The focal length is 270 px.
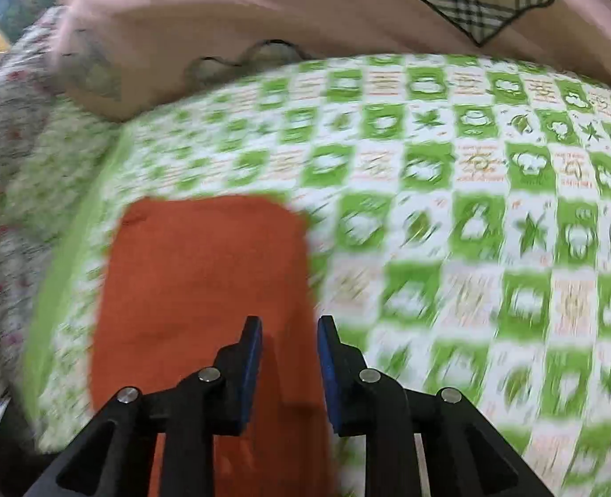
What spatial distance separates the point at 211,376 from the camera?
73mm

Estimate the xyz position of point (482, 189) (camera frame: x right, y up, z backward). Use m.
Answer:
(0.109, 0.036, -0.139)

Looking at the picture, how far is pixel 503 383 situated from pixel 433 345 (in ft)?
0.158

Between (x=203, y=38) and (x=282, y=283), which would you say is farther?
(x=203, y=38)

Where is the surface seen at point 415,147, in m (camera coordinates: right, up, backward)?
(0.077, 0.070, -0.169)

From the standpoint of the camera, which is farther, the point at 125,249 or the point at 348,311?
the point at 125,249

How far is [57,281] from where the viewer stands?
0.321 meters

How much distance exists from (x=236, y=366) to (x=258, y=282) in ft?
0.292

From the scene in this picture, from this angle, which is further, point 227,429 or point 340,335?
point 340,335

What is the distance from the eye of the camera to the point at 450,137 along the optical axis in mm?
159

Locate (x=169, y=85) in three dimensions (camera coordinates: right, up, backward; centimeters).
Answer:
(-18.4, 22.9, -29.5)

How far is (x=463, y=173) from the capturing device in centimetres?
14.8

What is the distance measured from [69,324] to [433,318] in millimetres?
410

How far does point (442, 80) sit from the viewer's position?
0.174 metres

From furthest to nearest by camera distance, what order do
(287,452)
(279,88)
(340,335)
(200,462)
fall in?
(279,88) > (340,335) > (287,452) > (200,462)

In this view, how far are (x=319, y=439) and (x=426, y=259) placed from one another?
0.394ft

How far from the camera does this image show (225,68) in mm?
255

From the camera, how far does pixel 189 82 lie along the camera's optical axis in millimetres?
288

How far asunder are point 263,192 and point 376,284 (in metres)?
0.109

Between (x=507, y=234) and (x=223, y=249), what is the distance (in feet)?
0.597

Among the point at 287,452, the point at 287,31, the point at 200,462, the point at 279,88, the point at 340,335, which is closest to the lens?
the point at 200,462

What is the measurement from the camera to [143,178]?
291 millimetres

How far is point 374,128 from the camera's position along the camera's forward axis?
18.7 centimetres
